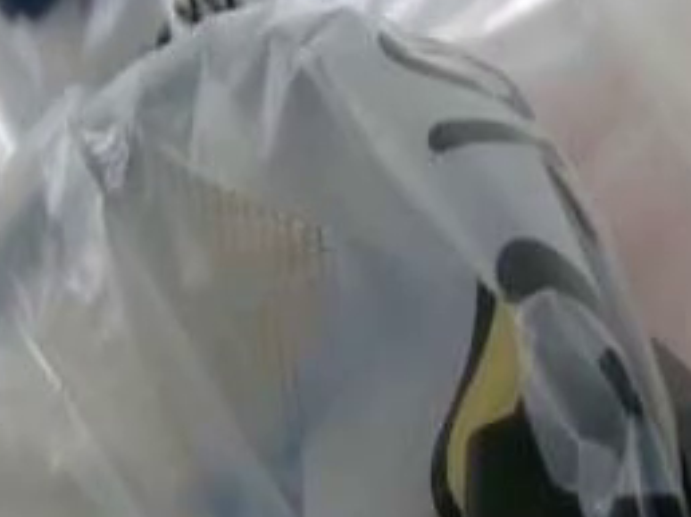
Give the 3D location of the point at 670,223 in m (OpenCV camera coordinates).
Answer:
(0.131, -0.011, 0.336)

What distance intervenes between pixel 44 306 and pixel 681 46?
254 millimetres

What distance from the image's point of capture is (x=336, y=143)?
0.152 meters

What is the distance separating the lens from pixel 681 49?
33.6 centimetres

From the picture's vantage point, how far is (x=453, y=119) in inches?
5.69

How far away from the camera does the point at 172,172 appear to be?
171mm

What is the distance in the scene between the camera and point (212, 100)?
6.57 inches

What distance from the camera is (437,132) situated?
14.4cm

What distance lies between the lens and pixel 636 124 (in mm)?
329

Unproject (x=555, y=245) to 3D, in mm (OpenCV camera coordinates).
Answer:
(32, -2, 129)

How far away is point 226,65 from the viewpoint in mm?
166

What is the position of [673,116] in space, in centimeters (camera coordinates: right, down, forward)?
(12.9, -4.3, 33.1)

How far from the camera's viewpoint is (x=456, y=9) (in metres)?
0.337

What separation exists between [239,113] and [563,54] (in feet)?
0.651
